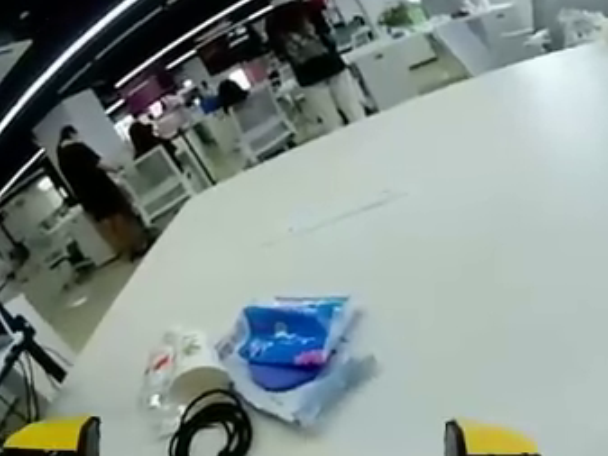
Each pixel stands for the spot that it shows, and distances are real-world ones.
[request] How far is pixel (469, 62) away from pixel (170, 435)? Round it. Answer in a sentence.
[reply] The distance separating pixel (469, 62) and pixel (170, 435) is roughly 1.55 m.
[request] Tell me the distance from the viewpoint to pixel (314, 206). Round it. Answer in a sentence.
[reply] The depth of pixel (314, 206) is 0.79 m.
[request] Which of pixel (370, 247) and pixel (78, 330) is at the greater distance from the camera? Answer in a sentence.
[reply] Of pixel (370, 247) and pixel (78, 330), the camera is farther from pixel (78, 330).
[request] Can you see whether pixel (469, 62) or pixel (170, 435) is farther from the camera? Answer in a sentence.
[reply] Between pixel (469, 62) and pixel (170, 435), the object deeper in the scene is pixel (469, 62).
[request] Estimate depth: pixel (296, 413). Round it. Answer in a sentence.
[reply] The distance between the lens and pixel (296, 413) is 0.34 m.
[request] What's the distance from my viewpoint to pixel (134, 24)? Round it. Answer in a sentence.
[reply] Pixel (134, 24) is at a depth of 4.66 m.
